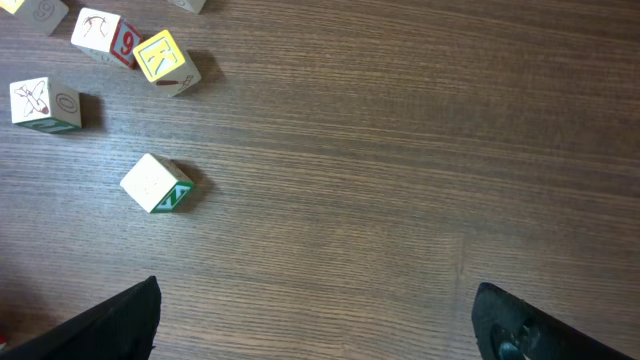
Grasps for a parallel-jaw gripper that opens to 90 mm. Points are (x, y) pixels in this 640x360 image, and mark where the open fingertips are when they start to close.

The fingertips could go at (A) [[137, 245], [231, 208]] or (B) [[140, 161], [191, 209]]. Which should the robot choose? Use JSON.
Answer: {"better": "B", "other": "misses"}

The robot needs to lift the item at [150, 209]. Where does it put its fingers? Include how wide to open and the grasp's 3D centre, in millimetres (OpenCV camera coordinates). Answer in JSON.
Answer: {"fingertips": [[135, 155], [197, 214]], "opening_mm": 66, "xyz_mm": [-112, 5, 241]}

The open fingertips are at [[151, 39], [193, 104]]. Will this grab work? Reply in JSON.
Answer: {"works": true}

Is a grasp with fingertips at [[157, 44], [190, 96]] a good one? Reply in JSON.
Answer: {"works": true}

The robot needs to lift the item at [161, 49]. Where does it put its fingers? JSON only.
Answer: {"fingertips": [[145, 87], [205, 52]]}

